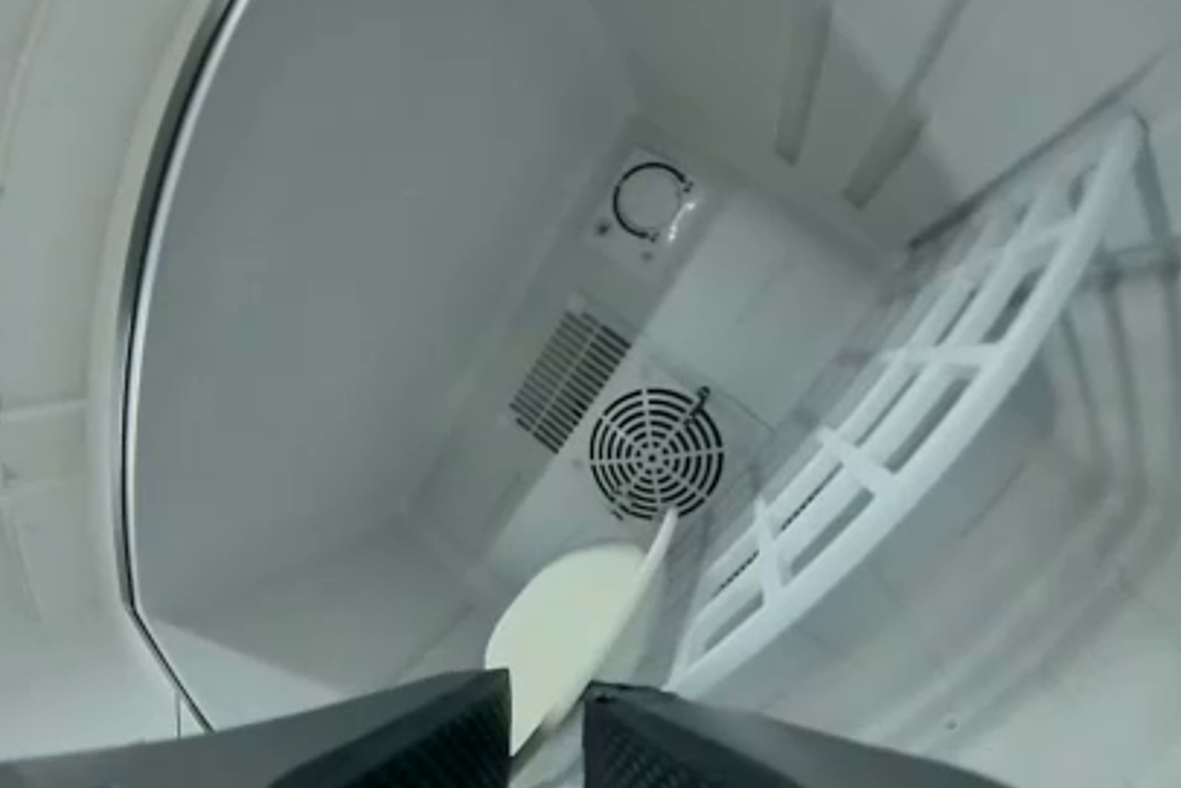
Q1. Could you tell me the width of the fan grille? In cm, please.
A1. 8.2 cm

